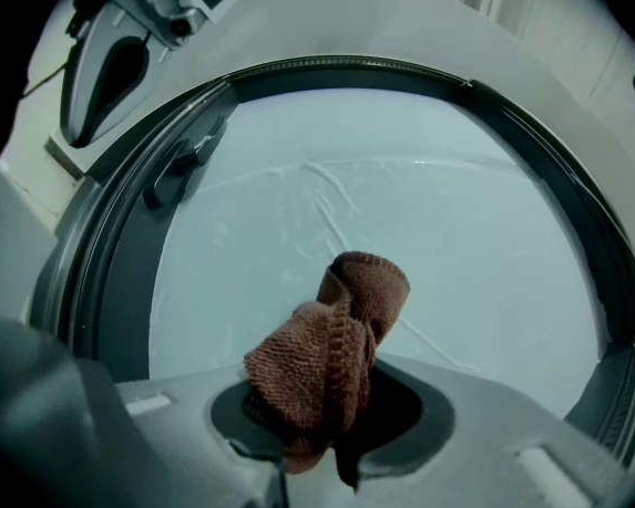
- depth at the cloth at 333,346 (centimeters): 6.5
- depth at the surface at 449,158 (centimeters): 19.7
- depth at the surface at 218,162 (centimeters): 23.1
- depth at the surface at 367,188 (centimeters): 17.2
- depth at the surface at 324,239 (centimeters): 14.8
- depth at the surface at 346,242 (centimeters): 14.4
